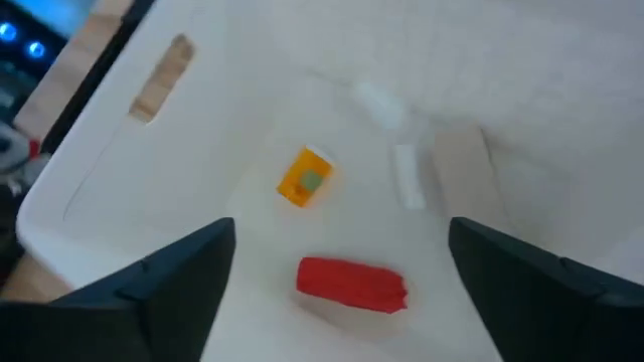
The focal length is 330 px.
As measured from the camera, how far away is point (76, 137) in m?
0.242

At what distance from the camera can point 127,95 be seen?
25.4cm

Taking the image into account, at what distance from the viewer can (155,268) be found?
6.9 cm

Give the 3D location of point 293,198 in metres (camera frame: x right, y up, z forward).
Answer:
(-0.033, -0.021, 0.393)

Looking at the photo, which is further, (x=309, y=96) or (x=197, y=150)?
(x=309, y=96)

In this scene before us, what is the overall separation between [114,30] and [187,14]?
39.2 cm

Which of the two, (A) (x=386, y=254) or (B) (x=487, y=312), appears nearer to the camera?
(B) (x=487, y=312)

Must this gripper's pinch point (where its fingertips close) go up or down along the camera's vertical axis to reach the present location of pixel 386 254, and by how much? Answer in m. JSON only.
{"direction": "down", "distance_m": 0.064}

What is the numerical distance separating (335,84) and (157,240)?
28.3 centimetres

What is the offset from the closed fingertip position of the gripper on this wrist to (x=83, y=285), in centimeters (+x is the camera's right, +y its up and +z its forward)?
(-16.8, -5.0, 10.5)

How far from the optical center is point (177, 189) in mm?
335

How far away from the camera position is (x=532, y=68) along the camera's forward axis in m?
0.249

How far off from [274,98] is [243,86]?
0.062m

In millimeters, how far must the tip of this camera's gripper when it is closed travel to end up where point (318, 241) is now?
285

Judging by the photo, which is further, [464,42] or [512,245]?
[464,42]

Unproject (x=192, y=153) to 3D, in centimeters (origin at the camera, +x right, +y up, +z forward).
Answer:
(-13.0, 2.9, 33.2)

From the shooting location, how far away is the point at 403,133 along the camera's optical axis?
39.3 cm

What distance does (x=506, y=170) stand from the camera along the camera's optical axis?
338mm

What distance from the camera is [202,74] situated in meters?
0.301

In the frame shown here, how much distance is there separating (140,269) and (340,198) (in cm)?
33.1

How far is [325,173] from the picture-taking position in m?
0.393

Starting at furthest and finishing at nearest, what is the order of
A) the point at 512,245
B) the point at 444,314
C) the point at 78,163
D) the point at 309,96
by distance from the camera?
the point at 309,96 → the point at 444,314 → the point at 78,163 → the point at 512,245

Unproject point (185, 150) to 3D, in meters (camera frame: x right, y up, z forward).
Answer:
(-0.133, 0.031, 0.322)

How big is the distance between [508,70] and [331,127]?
0.210 metres

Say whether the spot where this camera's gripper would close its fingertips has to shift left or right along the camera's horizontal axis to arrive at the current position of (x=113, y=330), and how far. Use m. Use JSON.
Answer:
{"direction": "left", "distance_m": 0.043}

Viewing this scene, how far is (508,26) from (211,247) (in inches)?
9.84

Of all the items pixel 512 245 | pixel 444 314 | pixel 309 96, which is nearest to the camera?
pixel 512 245
